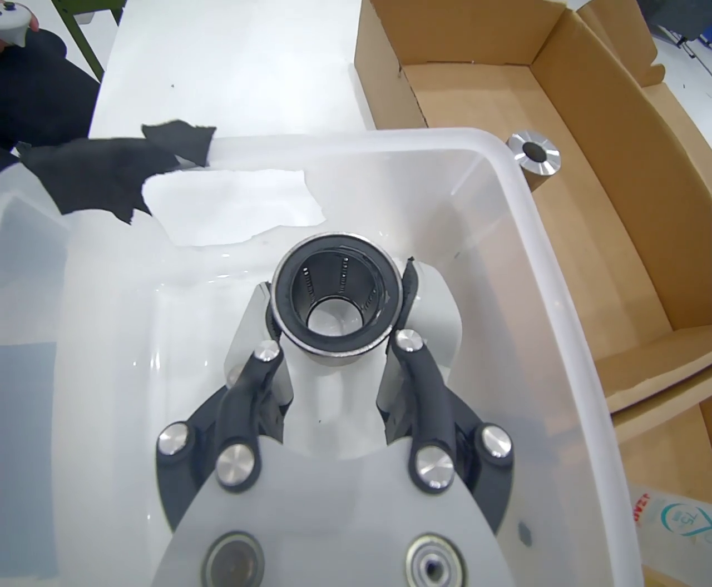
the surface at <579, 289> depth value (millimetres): 194
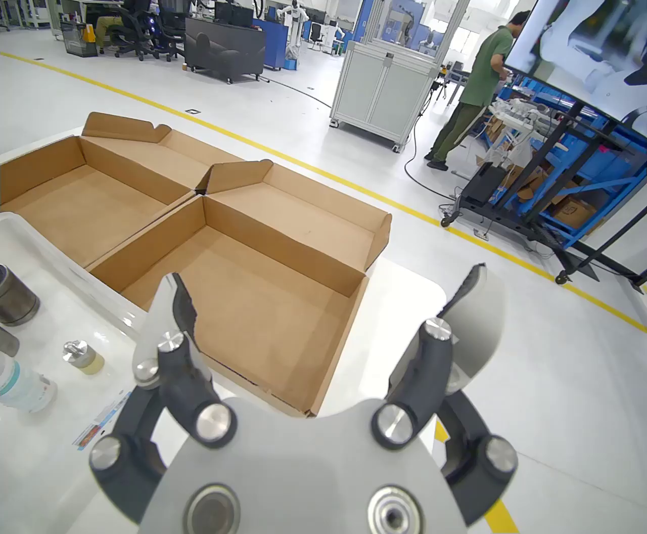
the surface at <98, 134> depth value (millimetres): 502
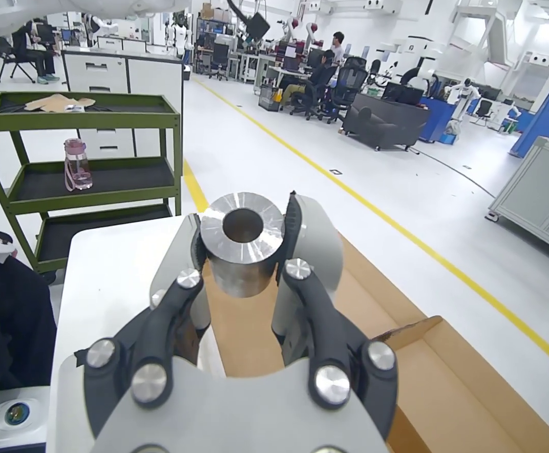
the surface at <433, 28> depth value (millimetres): 4569
